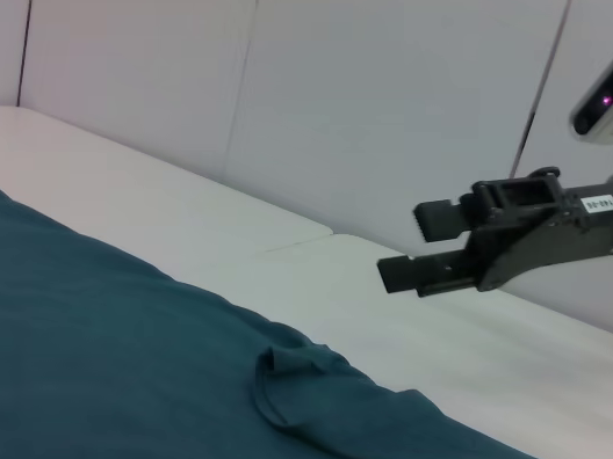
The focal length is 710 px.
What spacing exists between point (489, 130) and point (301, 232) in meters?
0.252

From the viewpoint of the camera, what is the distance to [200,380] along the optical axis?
452 millimetres

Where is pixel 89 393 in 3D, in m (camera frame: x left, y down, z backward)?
(0.124, 0.095, -0.410)

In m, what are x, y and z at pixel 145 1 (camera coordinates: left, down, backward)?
(0.227, -0.323, -1.026)

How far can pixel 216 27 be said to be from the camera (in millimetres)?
978

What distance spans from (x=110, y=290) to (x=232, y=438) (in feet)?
0.670

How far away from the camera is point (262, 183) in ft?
3.212

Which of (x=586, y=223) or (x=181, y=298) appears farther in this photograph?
(x=181, y=298)

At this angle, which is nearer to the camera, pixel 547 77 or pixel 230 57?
pixel 547 77

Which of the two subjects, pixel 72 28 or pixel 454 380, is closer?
pixel 454 380

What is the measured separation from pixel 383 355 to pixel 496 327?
7.18 inches

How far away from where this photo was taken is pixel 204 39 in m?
0.990

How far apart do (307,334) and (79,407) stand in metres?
0.219

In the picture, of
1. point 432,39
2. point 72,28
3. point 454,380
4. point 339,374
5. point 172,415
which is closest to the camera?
point 172,415

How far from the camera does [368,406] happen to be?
460 millimetres

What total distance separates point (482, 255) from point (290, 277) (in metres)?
0.252

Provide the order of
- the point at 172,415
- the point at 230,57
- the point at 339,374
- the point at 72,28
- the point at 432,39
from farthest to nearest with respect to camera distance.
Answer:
the point at 72,28 > the point at 230,57 > the point at 432,39 > the point at 339,374 > the point at 172,415

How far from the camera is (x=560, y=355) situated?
2.204 feet

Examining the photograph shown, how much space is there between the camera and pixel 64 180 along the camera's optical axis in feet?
2.700

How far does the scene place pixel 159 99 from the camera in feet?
3.411

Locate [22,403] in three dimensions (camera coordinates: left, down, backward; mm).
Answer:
(153, 95, -387)

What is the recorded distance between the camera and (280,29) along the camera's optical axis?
93.2 cm

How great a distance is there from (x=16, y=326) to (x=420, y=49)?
572 millimetres
